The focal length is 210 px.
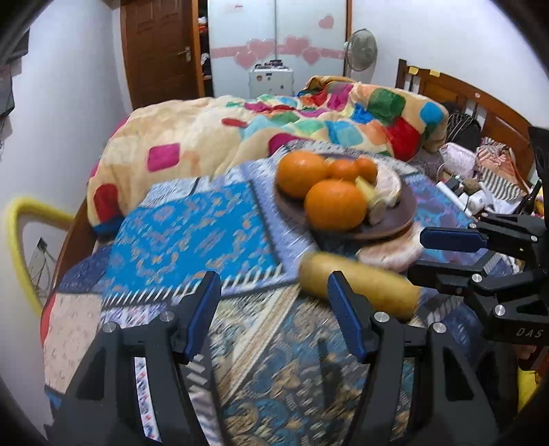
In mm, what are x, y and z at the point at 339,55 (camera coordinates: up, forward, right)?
(1751, 1630, 680)

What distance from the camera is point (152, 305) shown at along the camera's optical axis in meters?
0.167

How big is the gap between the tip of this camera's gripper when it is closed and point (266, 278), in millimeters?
64

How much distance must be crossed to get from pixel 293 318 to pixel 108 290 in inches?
8.13

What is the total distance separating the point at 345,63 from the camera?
1657mm

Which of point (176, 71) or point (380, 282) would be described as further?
point (176, 71)

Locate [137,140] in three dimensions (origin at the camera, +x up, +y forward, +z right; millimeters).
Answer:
(236, 491, -404)

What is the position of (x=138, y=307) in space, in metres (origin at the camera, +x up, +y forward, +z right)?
(-0.085, 0.163, -0.134)

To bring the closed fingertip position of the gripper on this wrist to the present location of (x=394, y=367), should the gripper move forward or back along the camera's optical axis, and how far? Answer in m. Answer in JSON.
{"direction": "back", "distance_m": 0.084}

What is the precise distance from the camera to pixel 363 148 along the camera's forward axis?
1.780ft

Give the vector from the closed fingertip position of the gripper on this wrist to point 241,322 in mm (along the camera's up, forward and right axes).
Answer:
(-49, 29, -27)

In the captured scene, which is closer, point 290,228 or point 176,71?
point 290,228

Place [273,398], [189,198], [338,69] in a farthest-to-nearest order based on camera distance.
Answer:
1. [338,69]
2. [189,198]
3. [273,398]

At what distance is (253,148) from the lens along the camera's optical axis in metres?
0.455

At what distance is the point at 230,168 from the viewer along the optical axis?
0.452 meters

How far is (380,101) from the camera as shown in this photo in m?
0.623

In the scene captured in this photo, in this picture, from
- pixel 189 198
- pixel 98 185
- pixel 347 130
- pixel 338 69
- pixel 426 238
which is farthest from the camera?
pixel 338 69

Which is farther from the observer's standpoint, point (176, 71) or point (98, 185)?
point (176, 71)

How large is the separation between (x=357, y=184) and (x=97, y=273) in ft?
1.664

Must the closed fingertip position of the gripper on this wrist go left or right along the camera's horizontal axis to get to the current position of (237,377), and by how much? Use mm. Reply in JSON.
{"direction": "left", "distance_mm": 27}

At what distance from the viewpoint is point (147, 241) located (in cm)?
23.0

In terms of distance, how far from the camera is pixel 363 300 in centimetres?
8.7

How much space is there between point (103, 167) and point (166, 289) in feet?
1.719

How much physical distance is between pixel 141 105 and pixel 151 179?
2.368m

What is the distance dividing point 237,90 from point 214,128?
5.095 ft

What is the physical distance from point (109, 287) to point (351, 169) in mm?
313

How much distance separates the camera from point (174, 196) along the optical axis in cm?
35.4
